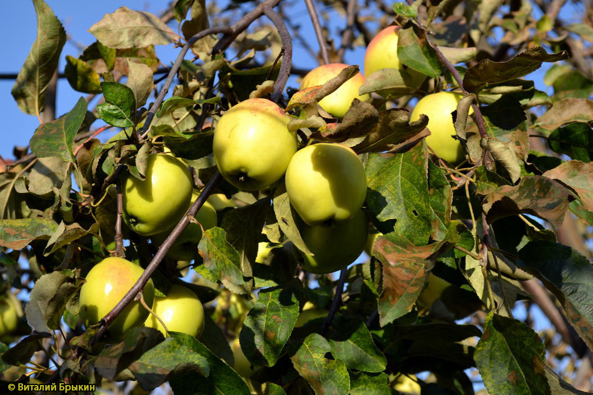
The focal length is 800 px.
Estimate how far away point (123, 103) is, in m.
0.67
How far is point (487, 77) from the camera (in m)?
0.70
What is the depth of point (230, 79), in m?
0.85
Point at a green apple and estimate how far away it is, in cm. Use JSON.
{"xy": [253, 144], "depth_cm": 62.8}
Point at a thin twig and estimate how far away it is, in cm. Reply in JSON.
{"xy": [158, 255], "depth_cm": 64.8}
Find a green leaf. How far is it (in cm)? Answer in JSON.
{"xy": [507, 68], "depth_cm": 68.8}
